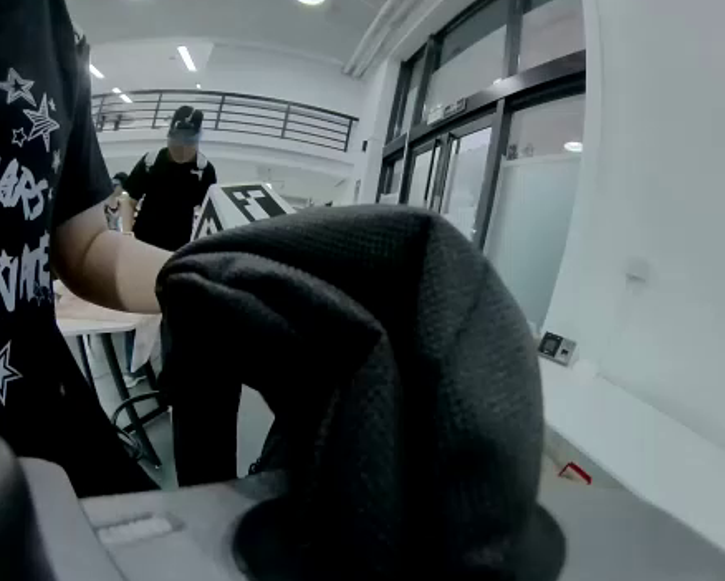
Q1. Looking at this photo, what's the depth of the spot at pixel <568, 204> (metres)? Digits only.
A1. 1.306

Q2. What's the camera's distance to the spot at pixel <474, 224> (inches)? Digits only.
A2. 82.4

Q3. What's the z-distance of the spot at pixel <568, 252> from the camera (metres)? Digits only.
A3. 1.014

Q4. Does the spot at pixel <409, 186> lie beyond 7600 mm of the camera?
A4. no

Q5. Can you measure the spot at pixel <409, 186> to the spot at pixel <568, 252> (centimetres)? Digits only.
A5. 266.2

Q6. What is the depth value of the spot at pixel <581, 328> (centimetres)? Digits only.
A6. 90.1

